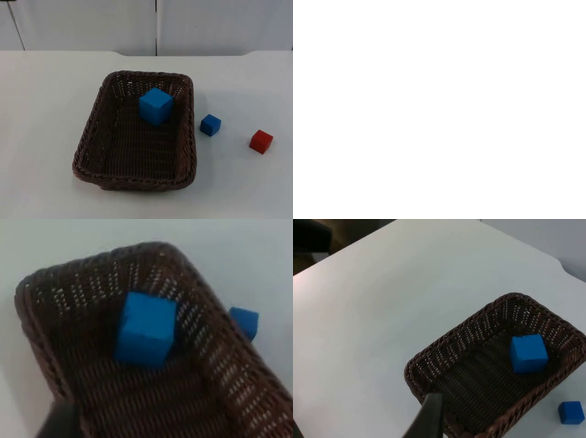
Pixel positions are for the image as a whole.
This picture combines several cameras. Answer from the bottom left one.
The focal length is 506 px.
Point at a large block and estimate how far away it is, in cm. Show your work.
Pixel: (146, 328)
Endpoints: (140, 365), (152, 296)
Span in the image = sqrt((152 - 140)^2 + (365 - 296)^2) = 70 px
True span: about 7.1 cm
Depth = focal length * true span / span in the image = 506 * 7.1 / 70 = 51.3 cm
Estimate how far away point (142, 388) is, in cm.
50.2
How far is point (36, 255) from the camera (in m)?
0.626
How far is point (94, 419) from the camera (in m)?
0.479
